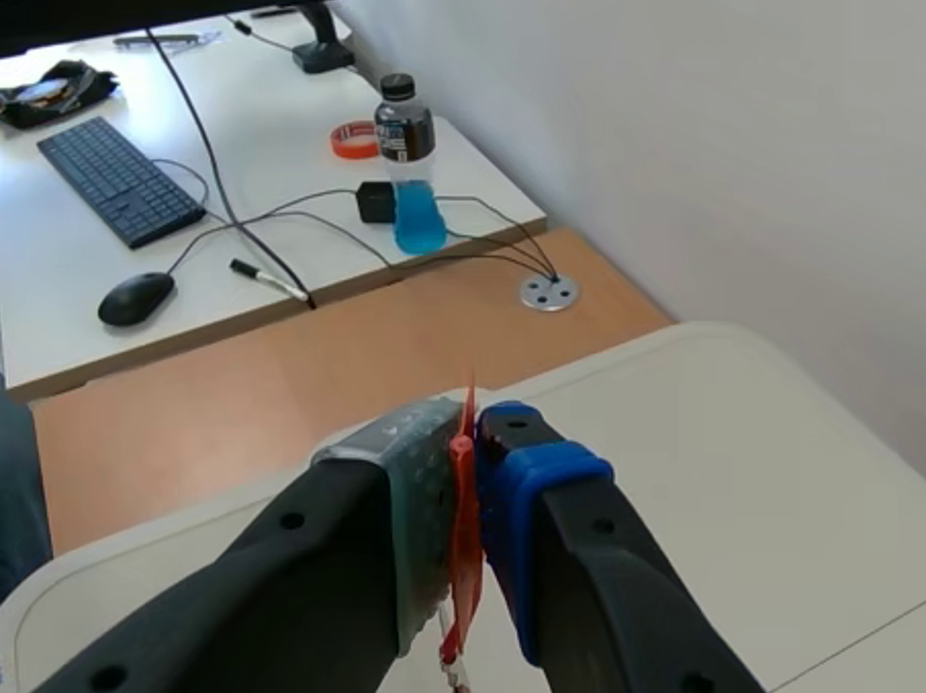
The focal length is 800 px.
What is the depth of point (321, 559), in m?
0.09
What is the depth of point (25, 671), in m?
0.43
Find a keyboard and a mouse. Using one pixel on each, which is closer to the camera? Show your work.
Keyboard: pixel (109, 172), depth ≈ 119.2 cm
Mouse: pixel (140, 295), depth ≈ 96.3 cm
Compare the depths: 96.3 < 119.2
Closer: mouse
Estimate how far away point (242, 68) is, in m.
1.47
